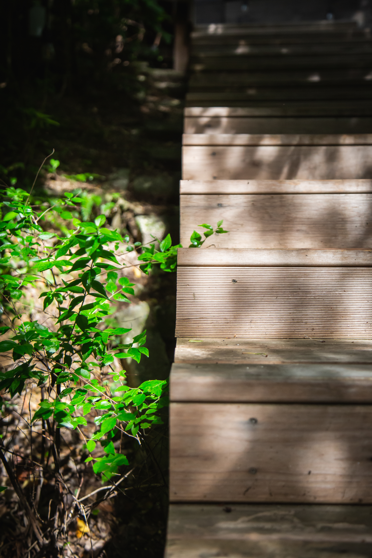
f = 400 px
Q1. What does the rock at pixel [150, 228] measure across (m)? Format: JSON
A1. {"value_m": 0.13}

